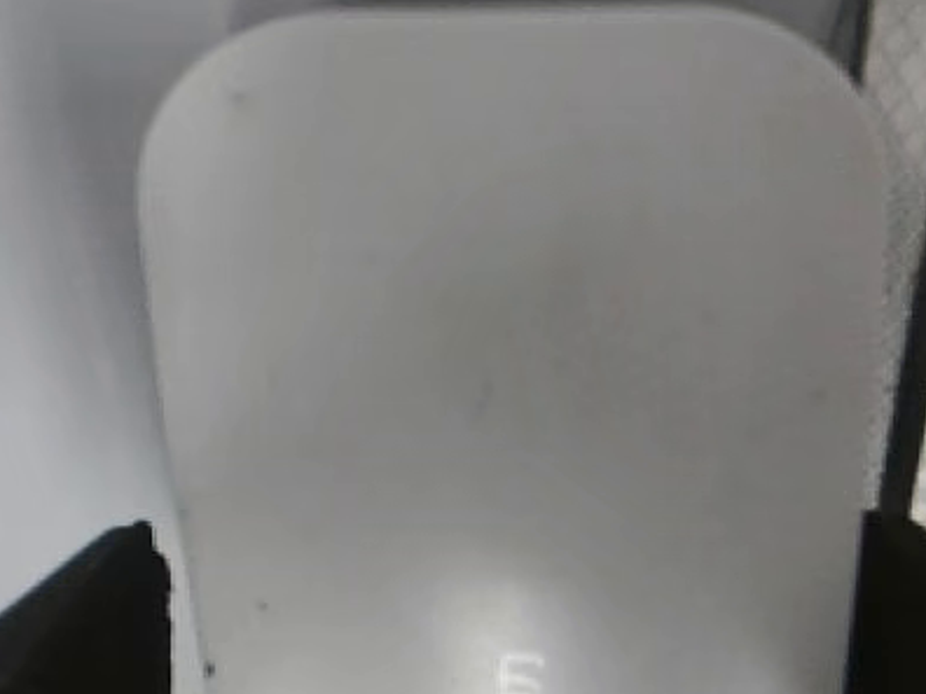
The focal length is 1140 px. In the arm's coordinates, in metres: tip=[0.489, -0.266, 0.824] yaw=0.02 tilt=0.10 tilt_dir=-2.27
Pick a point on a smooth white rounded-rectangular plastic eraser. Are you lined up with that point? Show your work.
Smooth white rounded-rectangular plastic eraser: pixel (508, 470)
Where the gripper would land: (501, 595)
Error right in the image ~ 0.001 m
Error up in the image ~ 0.021 m
Image right, in the arm's axes = (cos(yaw), sin(yaw)) = (cos(0.02), sin(0.02)) = (1.000, 0.020)
Image up, in the arm's axes = (-sin(yaw), cos(yaw)) = (-0.020, 1.000)
Move = error right * image right + error up * image up = 0.001 * (1.000, 0.020) + 0.021 * (-0.020, 1.000) = (0.001, 0.021) m
Goal = tip + move = (0.489, -0.266) + (0.001, 0.021) = (0.490, -0.245) m
Length of the move = sqrt(0.001**2 + 0.021**2) = 0.021 m
Lined up (within 0.02 m)? 0.021 >= 0.02, so no
